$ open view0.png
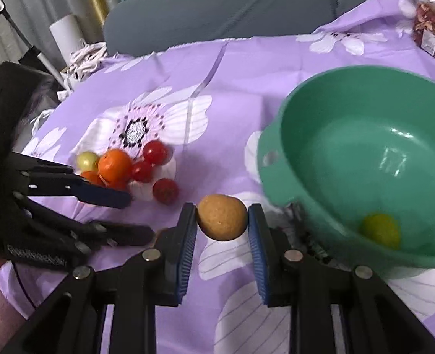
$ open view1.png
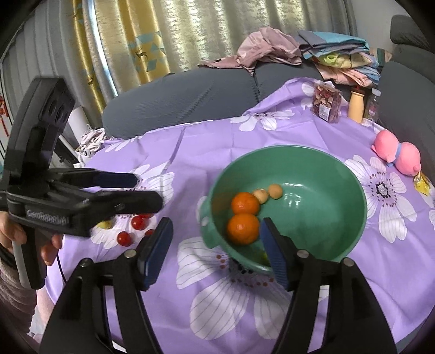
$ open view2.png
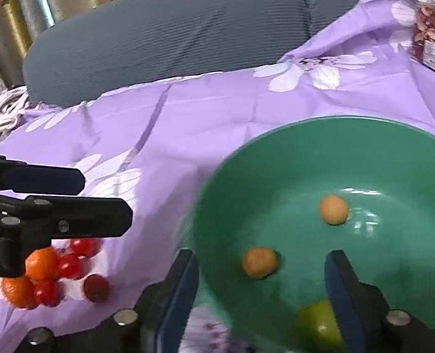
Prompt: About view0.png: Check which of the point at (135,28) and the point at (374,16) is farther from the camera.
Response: The point at (135,28)

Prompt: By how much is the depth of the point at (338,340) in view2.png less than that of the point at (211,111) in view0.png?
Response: 5.3 inches

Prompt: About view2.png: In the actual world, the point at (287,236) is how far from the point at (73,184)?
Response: 6.9 inches

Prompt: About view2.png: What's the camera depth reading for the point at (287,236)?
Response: 10.1 inches

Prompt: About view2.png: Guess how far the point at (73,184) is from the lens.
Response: 7.9 inches

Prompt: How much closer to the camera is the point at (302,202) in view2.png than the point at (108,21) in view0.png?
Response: 14.5 inches

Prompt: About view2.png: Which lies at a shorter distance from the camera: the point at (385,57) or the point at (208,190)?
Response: The point at (208,190)

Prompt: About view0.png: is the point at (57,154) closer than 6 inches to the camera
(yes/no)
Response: No

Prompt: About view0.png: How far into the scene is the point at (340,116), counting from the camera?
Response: 8.8 inches

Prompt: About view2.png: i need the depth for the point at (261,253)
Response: 8.9 inches

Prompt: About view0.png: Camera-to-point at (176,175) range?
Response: 10.7 inches

